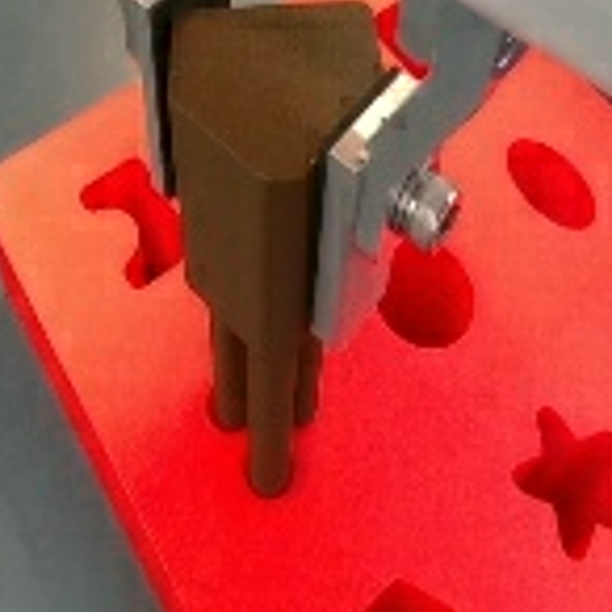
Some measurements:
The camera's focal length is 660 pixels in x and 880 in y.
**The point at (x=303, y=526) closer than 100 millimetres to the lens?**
no

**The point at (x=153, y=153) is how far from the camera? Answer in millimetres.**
roughly 146 millimetres

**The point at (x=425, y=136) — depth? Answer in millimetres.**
roughly 113 millimetres

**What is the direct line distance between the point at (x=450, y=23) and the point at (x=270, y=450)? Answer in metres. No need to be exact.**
roughly 0.10 metres

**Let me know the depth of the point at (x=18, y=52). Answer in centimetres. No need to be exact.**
roughly 33 centimetres

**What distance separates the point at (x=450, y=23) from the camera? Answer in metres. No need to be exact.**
roughly 0.10 metres

